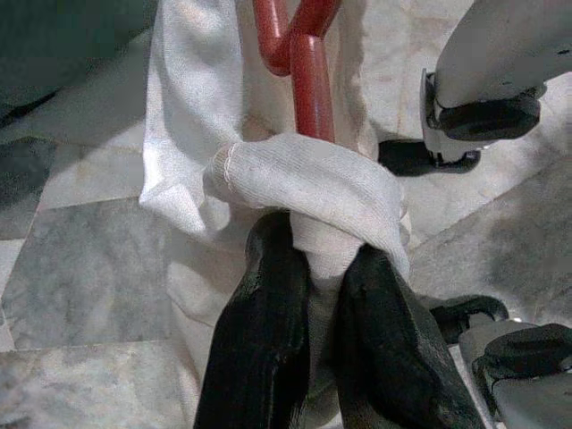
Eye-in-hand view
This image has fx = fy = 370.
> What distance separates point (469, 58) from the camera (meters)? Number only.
0.283
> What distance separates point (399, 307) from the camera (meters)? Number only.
0.061
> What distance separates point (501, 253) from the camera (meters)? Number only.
0.633
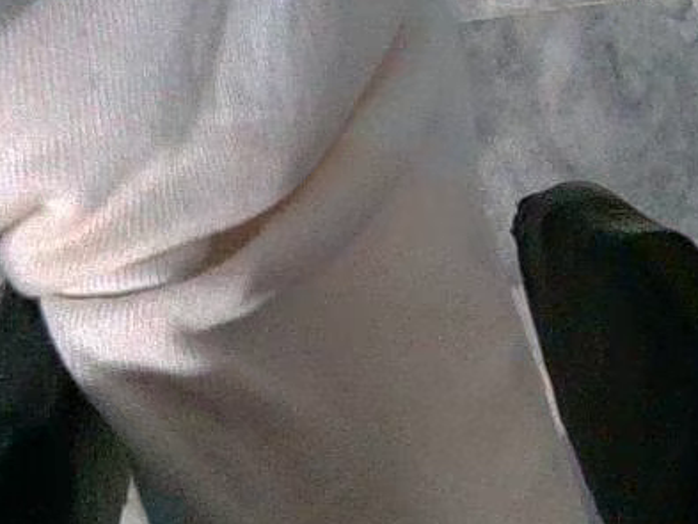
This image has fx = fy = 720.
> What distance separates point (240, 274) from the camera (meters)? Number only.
0.065
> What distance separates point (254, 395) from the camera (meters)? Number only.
0.071
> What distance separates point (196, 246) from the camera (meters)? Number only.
0.062
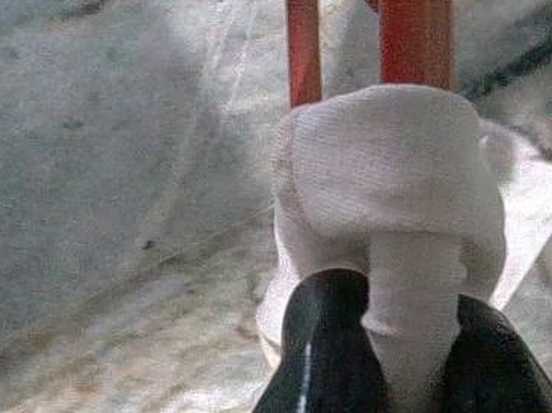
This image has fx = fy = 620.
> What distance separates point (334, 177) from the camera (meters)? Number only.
0.077
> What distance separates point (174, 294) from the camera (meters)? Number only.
0.648
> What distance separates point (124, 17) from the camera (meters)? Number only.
0.696
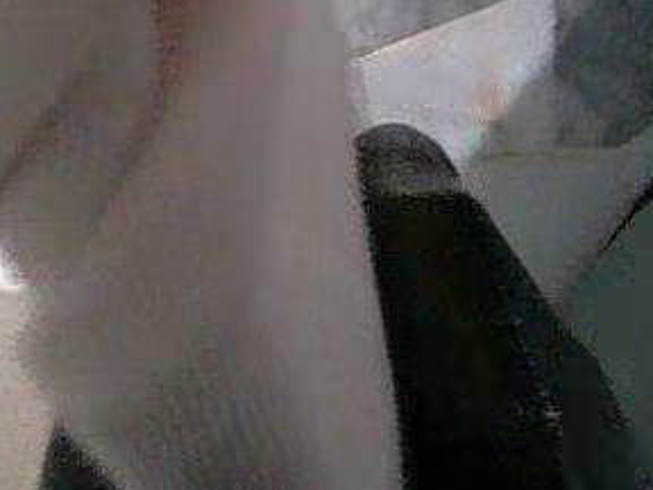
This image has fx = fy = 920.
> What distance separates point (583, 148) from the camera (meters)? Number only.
0.874
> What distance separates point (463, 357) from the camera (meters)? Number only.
0.065
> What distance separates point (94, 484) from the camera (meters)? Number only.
0.064
